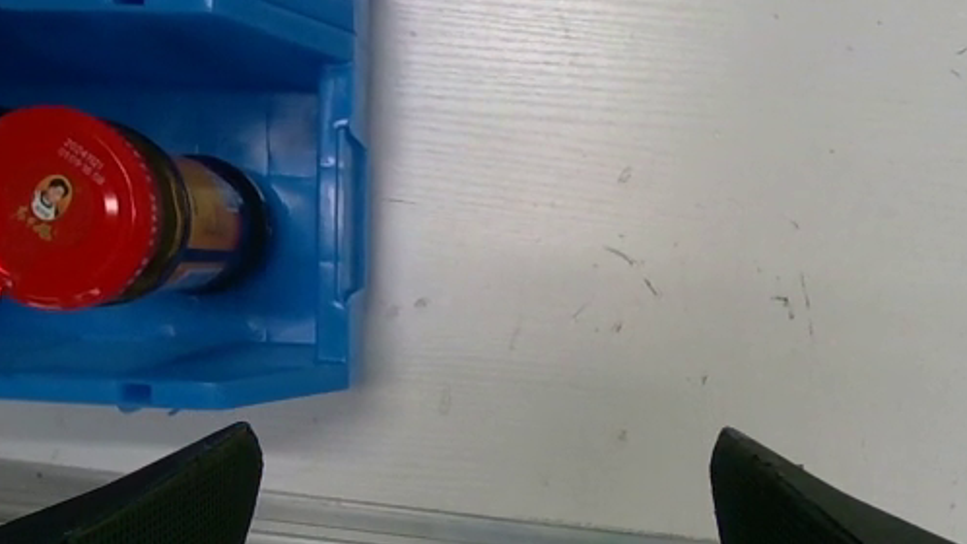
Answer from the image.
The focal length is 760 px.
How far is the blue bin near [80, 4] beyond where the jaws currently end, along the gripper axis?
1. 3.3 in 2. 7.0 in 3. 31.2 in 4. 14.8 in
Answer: 2
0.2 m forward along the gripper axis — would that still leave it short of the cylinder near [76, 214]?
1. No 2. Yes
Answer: 1
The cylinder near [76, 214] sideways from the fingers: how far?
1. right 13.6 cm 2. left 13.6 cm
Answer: 2
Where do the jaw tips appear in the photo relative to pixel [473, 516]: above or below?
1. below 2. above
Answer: 2
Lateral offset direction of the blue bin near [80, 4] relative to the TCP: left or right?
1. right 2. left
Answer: 2
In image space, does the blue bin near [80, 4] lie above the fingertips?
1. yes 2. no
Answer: 1
